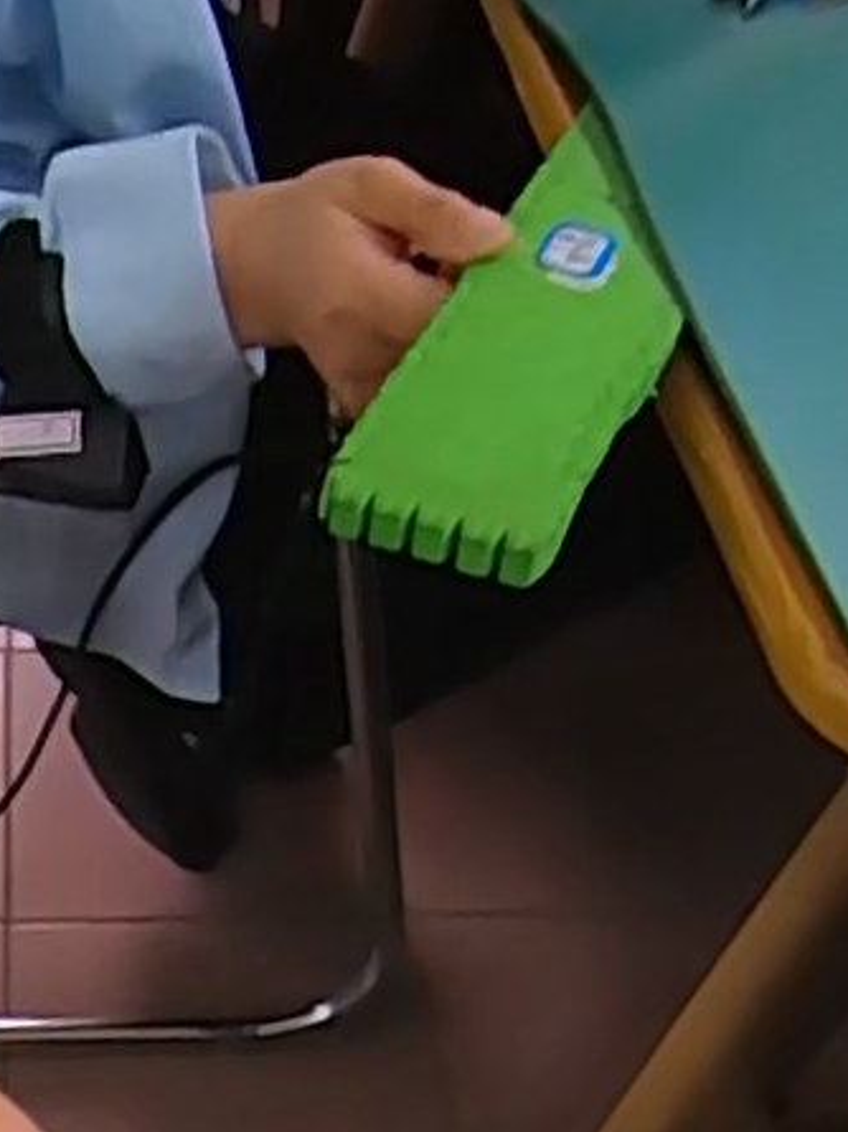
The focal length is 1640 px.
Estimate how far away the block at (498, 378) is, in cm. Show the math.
Opposite edges: (612, 145), (330, 535)
True size ≈ 13.9 cm
Size in the image = √((612 − 330)² + (535 − 145)²) = 481 px
Depth = focal length × true size ÷ size in the image = 1640 × 13.9 ÷ 481 = 47.4 cm
